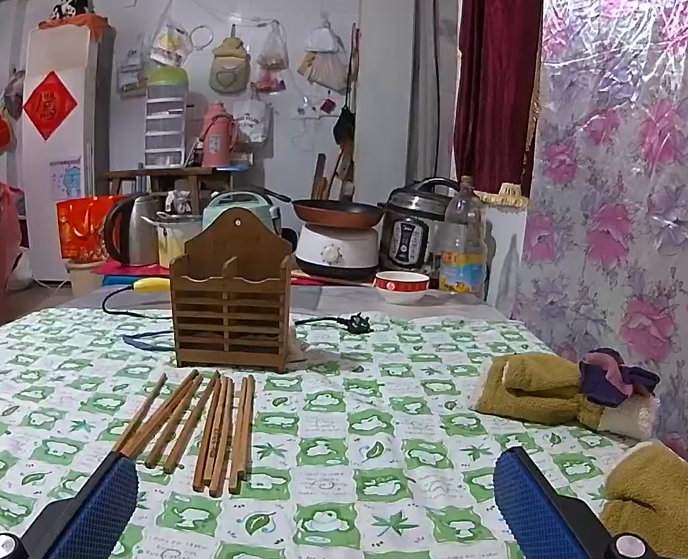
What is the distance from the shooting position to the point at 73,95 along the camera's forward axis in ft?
6.84

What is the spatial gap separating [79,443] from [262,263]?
0.32 metres

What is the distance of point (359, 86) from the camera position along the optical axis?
2345 mm

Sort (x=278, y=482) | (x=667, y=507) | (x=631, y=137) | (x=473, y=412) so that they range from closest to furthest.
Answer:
(x=667, y=507) → (x=278, y=482) → (x=473, y=412) → (x=631, y=137)

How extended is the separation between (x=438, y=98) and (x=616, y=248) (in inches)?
82.89

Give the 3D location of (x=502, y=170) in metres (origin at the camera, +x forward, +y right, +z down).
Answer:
(1.059, 0.412, -0.290)

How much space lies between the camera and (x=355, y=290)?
1.06 m

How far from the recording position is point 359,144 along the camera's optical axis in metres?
2.44

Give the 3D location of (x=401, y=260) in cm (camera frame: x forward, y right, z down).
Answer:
(113.4, 15.1, -5.1)

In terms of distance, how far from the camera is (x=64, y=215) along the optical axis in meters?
1.96

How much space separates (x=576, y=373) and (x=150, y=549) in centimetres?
41.8

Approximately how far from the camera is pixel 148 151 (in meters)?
2.21

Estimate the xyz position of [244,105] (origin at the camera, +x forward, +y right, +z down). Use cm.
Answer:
(243.3, -57.8, -105.6)

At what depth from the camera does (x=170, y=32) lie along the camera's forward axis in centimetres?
232.2

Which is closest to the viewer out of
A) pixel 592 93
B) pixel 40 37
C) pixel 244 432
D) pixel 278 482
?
pixel 278 482

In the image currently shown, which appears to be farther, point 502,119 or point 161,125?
point 161,125

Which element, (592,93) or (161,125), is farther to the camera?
(161,125)

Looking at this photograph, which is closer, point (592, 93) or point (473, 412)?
point (473, 412)

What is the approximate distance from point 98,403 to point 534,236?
818mm

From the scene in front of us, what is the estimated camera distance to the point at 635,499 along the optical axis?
0.755 feet

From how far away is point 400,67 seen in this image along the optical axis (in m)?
2.31

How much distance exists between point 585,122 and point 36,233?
2.96 meters

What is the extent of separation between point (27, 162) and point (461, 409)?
2.91 meters
